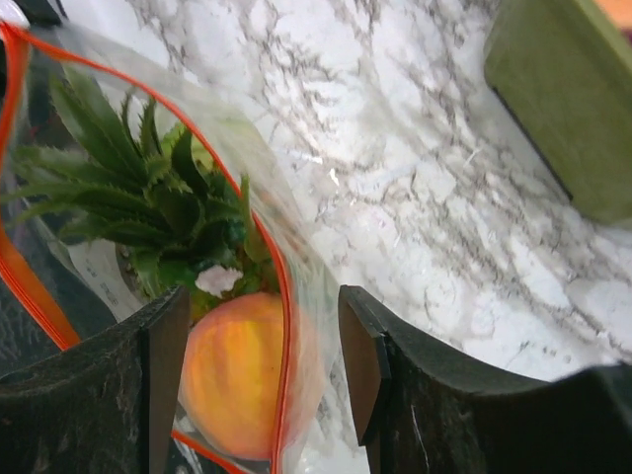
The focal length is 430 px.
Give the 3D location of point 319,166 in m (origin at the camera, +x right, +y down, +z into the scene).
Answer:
(0.002, -0.070, 0.427)

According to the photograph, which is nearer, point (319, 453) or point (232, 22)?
point (319, 453)

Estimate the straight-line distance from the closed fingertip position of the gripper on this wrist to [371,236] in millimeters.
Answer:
274

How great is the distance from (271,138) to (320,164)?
0.058 m

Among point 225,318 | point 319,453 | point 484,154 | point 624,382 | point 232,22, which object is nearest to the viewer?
point 624,382

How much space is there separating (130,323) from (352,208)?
32.7 cm

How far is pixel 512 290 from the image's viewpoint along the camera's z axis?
396 mm

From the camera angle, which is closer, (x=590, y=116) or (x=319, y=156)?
(x=590, y=116)

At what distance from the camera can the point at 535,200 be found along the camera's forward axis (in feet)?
1.340

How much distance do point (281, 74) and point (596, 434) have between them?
0.454m

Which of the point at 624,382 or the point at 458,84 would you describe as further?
the point at 458,84

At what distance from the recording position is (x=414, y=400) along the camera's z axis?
7.1 centimetres

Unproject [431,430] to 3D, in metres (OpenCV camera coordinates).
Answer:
(0.017, 0.028, 0.063)

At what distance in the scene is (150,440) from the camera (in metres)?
0.098

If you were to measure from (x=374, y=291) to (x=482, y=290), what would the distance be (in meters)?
0.096

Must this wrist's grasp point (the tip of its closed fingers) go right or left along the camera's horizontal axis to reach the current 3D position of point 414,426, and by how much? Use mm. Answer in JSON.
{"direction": "right", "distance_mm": 34}

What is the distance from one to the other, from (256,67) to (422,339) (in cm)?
41.8

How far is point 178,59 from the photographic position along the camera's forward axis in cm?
45.8

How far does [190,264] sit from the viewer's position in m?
0.200

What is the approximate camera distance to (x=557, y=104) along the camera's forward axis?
335 millimetres

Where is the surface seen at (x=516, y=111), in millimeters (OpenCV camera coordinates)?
(179, -113, 395)

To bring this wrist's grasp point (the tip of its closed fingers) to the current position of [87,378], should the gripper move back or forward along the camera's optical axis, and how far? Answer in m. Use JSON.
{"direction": "back", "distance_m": 0.078}

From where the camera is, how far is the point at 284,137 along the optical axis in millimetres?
435

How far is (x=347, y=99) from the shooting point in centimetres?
43.7

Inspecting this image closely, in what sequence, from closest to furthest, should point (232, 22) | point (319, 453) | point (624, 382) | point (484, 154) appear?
point (624, 382) → point (319, 453) → point (484, 154) → point (232, 22)

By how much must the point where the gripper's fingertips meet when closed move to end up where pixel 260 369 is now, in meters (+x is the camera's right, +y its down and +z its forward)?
(-0.006, 0.038, 0.036)

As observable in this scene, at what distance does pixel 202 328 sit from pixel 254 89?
32.2 centimetres
